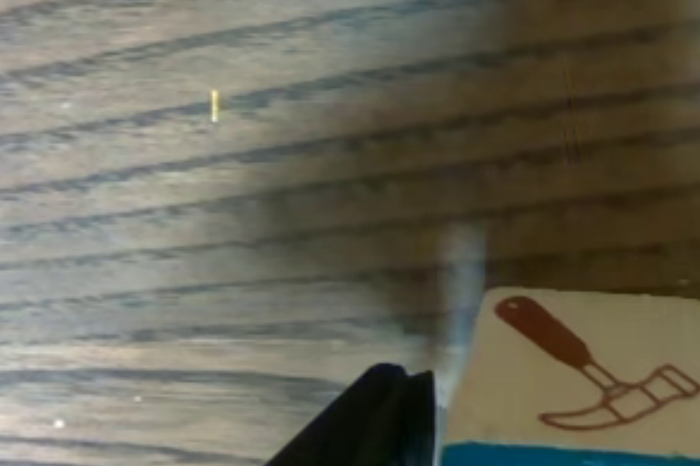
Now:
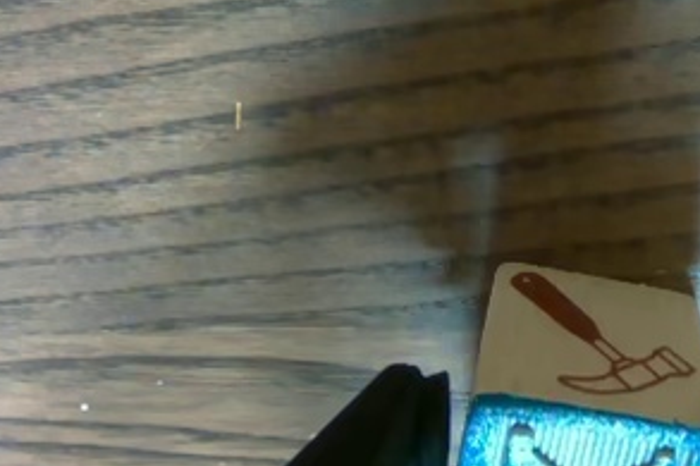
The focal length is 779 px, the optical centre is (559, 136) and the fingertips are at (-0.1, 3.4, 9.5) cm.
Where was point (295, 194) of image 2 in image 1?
[276, 194]
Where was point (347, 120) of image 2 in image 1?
[332, 110]
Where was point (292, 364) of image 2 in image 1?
[279, 380]
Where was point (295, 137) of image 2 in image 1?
[276, 129]
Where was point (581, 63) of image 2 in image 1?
[591, 45]
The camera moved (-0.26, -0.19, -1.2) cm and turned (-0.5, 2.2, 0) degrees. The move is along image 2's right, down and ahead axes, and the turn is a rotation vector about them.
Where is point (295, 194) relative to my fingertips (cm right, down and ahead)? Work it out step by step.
Match in image 1: (276, 194)
Lens distortion: small
Corrected for the turn = (276, 194) rotated by (0.5, -2.2, 0) degrees = (242, 188)
Shift in x = 242 - 295 = -53 px
Pixels from centre = 242 - 559 = -317 px
Depth = (focal length * move right - pixels from centre * move ahead) / shift = (779 * (-0.26) - (-317) * (-1.2)) / (-53) = (-202.54 - 380.4) / (-53) = -582.94 / (-53) = 11.0 cm
Right of the camera = (x - centre x) * depth / focal length = (295 - 559) * 11.0 / 779 = -3.7 cm
Down from the camera = (y - centre y) * depth / focal length = (194 - 136) * 11.0 / 779 = 0.8 cm
Offset = (right, down, depth) - fingertips = (-3.7, 0.8, 11.0) - (-0.1, 3.4, 9.5) = (-3.6, -2.6, 1.5) cm
Between the fingers? no
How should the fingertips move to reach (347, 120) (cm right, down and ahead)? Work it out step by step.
Match in image 1: (332, 110)
Lens distortion: small
Corrected for the turn = (332, 110) rotated by (0.5, -2.2, 0) degrees = (299, 103)
Shift in x = 299 - 347 = -48 px
Pixels from centre = 299 - 559 = -260 px
Depth = (focal length * move right - pixels from centre * move ahead) / shift = (779 * (-0.26) - (-260) * (-1.2)) / (-48) = (-202.54 - 312) / (-48) = -514.54 / (-48) = 10.7 cm
Right of the camera = (x - centre x) * depth / focal length = (347 - 559) * 10.7 / 779 = -2.9 cm
Down from the camera = (y - centre y) * depth / focal length = (120 - 136) * 10.7 / 779 = -0.2 cm
Offset = (right, down, depth) - fingertips = (-2.9, -0.2, 10.7) - (-0.1, 3.4, 9.5) = (-2.8, -3.6, 1.2) cm
Between the fingers? no
